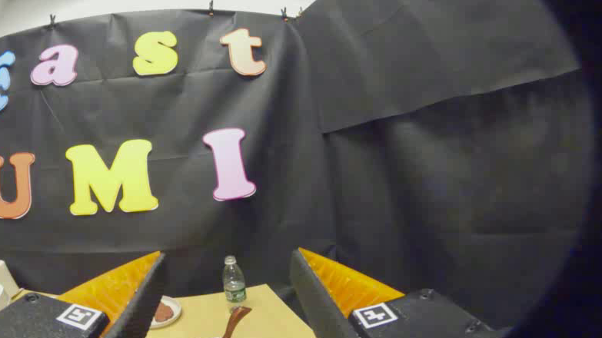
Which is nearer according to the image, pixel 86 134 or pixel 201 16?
pixel 86 134

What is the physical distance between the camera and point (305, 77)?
107.8 cm

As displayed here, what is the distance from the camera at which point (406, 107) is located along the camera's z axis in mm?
756

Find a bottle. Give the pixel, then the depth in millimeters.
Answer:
(234,282), 597 millimeters

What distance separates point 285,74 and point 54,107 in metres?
1.013

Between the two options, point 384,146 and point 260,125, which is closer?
point 384,146

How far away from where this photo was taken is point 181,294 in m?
0.755

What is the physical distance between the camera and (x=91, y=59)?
62.9 centimetres

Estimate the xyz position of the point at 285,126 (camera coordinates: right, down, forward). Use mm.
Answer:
(-60, -201, 1020)

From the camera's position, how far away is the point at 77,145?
0.615 meters

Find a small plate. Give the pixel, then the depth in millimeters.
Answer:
(164, 312), 544 millimeters

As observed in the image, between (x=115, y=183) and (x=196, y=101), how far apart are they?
18.84 inches

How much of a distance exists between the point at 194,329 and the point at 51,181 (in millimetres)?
777

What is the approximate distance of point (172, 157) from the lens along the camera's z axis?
806mm

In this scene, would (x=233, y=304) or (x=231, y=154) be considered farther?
(x=231, y=154)

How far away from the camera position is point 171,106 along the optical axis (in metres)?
0.822

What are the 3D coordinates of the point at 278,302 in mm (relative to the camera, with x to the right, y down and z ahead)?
(-36, 478, 680)

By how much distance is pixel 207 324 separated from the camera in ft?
1.755

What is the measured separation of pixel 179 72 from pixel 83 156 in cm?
54.5
